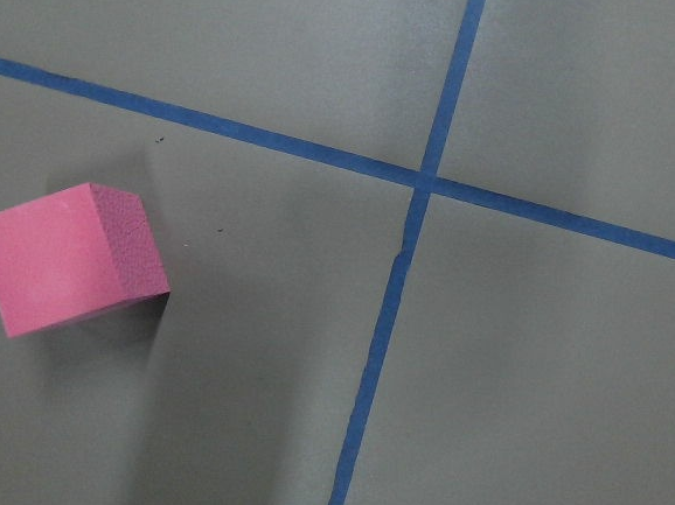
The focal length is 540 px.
> depth from camera for point 658,195
Report lengths in inches.
12.1
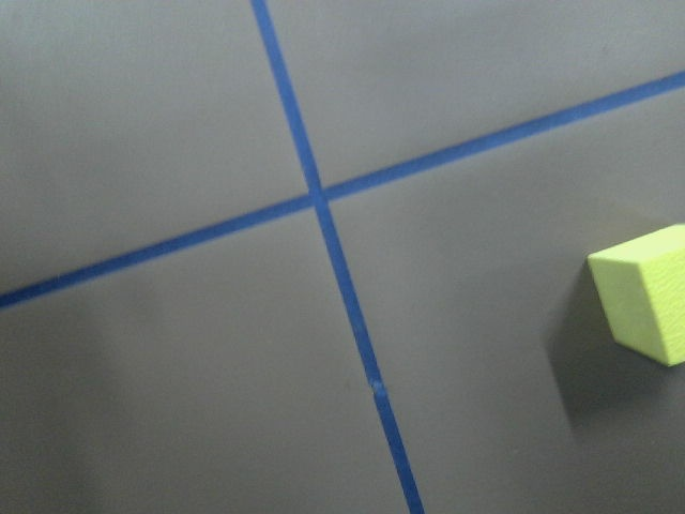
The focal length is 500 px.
> depth from camera for point 12,153
Report lengths in inches.
13.6
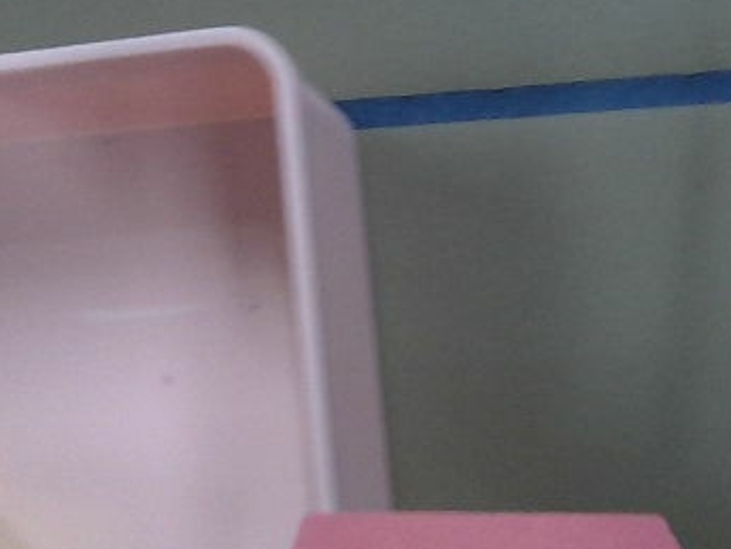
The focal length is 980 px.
> depth from camera for point 147,286
Report lengths in inches.
13.3
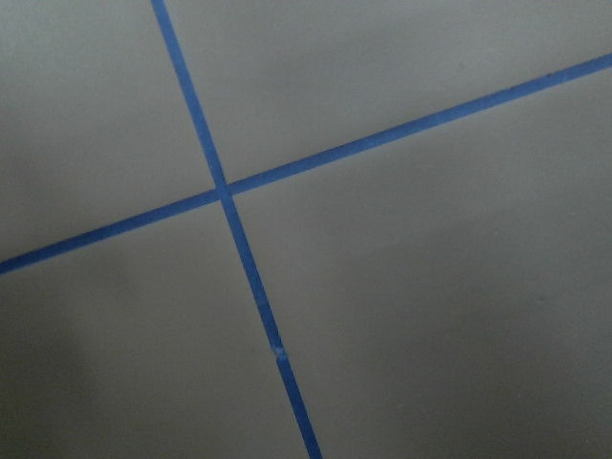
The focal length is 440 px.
> depth from camera for point 509,178
Report lengths in inches.
13.5
